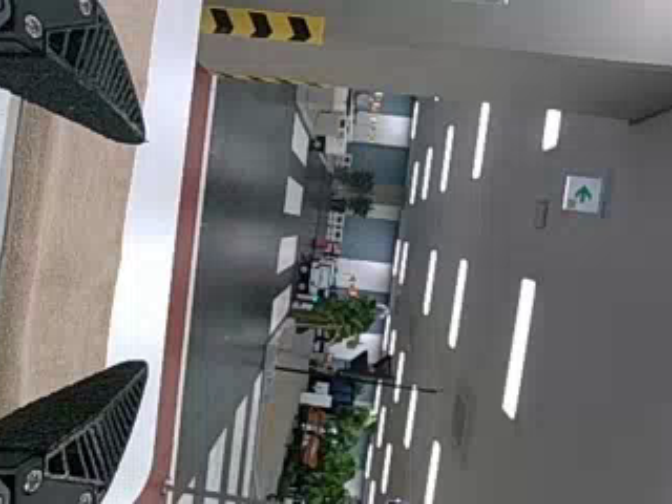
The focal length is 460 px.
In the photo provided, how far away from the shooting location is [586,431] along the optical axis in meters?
2.961

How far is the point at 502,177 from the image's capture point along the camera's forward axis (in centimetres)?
538.9

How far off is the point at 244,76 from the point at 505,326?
11.413 feet

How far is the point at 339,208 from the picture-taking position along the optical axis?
12.153m

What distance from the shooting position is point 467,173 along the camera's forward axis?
23.769ft

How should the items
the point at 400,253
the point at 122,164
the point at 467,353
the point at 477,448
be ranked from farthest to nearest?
1. the point at 400,253
2. the point at 467,353
3. the point at 477,448
4. the point at 122,164

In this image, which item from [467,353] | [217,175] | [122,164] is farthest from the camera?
[467,353]

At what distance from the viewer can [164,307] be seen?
2.134 feet

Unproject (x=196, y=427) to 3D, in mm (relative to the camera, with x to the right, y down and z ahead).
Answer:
(-1174, 1469, 3782)

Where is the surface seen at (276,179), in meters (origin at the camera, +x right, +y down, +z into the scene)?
(-0.787, -0.945, 5.925)

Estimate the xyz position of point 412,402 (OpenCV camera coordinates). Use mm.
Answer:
(1500, 2963, 9039)

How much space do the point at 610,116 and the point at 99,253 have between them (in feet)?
10.204

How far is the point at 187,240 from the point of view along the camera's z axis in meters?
3.105

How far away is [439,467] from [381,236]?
21.452ft

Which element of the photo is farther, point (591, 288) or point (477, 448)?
point (477, 448)

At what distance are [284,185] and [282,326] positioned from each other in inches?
100.43

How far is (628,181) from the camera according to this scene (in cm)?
282.6

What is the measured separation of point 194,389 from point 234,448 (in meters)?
1.952

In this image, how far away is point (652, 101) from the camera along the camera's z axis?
8.081 feet

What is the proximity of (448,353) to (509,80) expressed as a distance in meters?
5.224

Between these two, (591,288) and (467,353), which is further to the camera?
(467,353)

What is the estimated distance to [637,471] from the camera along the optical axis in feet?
7.980

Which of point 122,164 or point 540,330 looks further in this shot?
point 540,330
